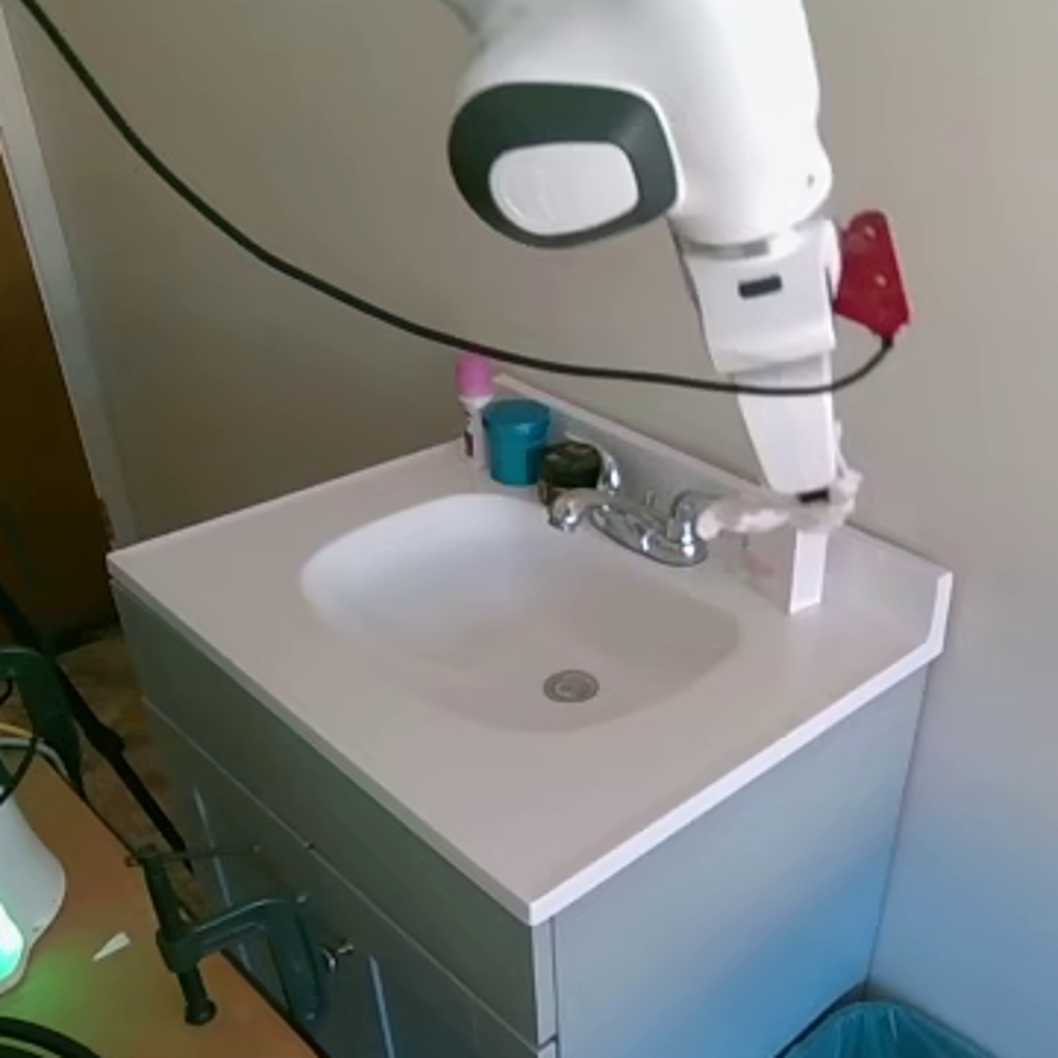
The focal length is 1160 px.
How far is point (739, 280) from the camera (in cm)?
57.8
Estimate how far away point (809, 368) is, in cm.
58.0
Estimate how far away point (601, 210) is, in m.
0.546
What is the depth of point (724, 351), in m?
0.571
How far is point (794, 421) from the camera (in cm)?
59.3
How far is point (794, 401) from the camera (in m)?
0.586
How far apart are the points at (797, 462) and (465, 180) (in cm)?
21.4
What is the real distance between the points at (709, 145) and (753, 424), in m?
0.132
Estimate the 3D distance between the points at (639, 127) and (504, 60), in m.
0.071
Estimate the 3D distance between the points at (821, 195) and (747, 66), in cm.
8.1
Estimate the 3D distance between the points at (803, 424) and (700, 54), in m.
0.176
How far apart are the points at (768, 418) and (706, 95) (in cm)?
15.1
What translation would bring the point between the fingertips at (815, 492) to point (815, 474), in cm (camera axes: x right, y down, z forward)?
-1.6, 1.6, -14.7
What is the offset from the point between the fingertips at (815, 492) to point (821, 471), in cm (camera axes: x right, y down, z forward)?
-1.3, 1.5, -14.8
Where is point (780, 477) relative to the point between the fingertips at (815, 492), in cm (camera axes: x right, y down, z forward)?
-3.5, 1.7, -14.6
